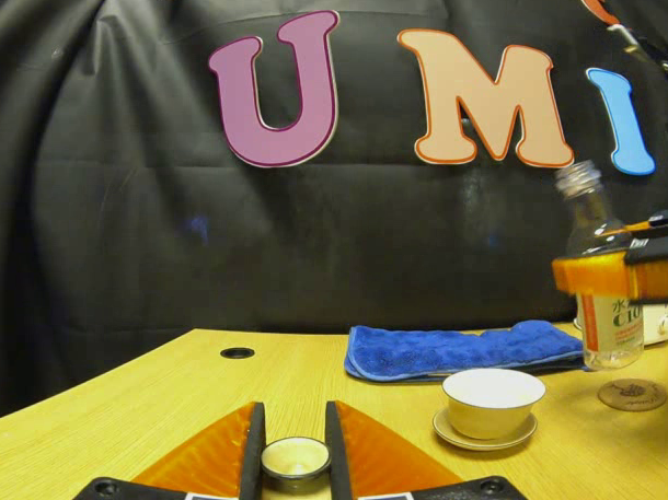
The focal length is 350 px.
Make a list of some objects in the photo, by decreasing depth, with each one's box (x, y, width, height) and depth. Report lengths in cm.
- purple letter U: [208, 11, 130, 156], 60.3 cm
- orange letter M: [398, 28, 176, 139], 51.1 cm
- blue towel: [345, 321, 238, 61], 41.2 cm
- white bowl: [442, 369, 103, 71], 20.4 cm

